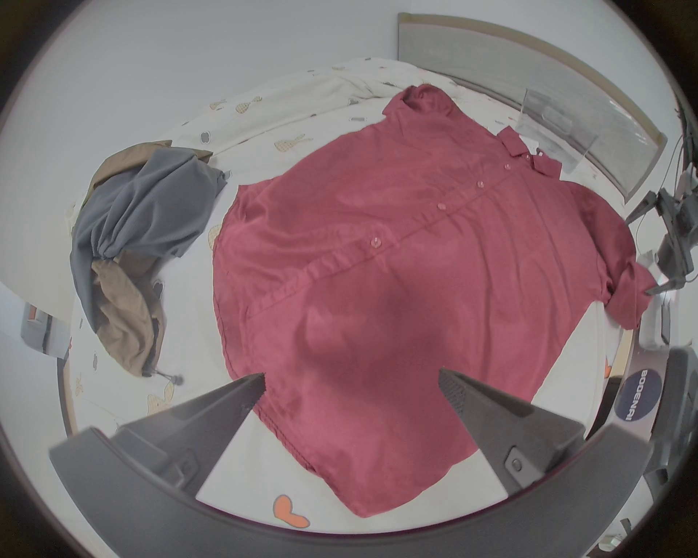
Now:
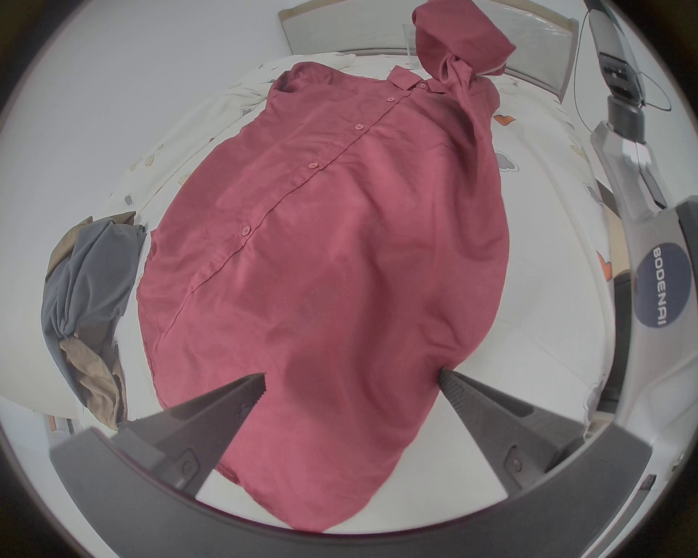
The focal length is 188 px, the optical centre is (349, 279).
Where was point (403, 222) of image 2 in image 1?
[505, 295]
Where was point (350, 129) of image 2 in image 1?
[472, 183]
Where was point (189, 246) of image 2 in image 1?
[304, 228]
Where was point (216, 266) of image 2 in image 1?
[342, 264]
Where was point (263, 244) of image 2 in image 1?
[394, 265]
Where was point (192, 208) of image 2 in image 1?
[309, 188]
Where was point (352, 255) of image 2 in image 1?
[470, 308]
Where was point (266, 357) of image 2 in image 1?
[389, 367]
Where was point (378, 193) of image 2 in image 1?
[491, 261]
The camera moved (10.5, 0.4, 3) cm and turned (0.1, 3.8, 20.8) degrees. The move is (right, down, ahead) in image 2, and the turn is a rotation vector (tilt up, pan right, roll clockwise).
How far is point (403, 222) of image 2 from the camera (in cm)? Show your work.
Same point in image 1: (505, 295)
Lens distortion: too large to triangulate
Estimated depth: about 14.2 cm
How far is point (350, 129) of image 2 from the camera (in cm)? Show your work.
Same point in image 1: (472, 183)
Lens distortion: too large to triangulate
Estimated depth: about 21.4 cm
